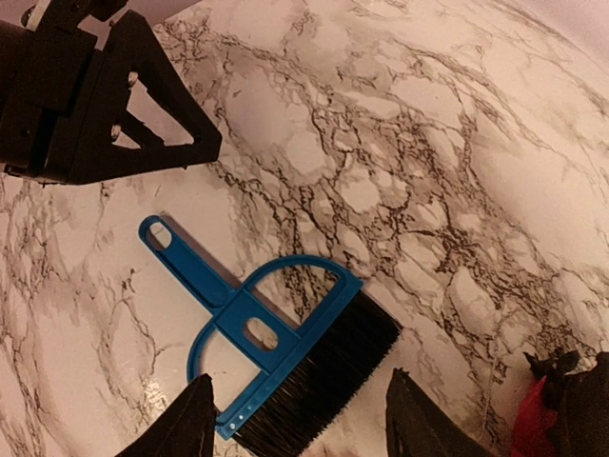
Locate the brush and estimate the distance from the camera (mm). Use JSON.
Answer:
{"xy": [276, 343], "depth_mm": 163}

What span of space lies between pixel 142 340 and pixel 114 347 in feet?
0.069

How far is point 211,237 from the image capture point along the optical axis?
0.188 m

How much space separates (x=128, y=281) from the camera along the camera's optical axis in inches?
7.16

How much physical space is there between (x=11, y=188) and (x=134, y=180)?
156 mm

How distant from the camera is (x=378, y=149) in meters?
0.201

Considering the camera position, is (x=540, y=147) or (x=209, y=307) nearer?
(x=209, y=307)

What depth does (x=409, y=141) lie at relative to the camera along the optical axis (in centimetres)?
20.1

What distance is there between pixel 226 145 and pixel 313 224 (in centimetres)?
8.2

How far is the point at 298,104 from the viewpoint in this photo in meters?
0.221

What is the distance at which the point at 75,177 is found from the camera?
0.290ft

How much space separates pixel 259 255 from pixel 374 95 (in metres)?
0.139

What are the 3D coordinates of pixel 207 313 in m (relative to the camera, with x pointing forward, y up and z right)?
(0.171, -0.048, -0.049)

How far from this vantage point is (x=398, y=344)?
0.156 m

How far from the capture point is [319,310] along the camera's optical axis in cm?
16.4

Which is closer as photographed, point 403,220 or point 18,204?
point 403,220

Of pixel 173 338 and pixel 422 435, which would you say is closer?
pixel 422 435

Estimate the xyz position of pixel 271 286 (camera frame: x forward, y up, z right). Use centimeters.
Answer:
(17.4, -3.2, -1.3)
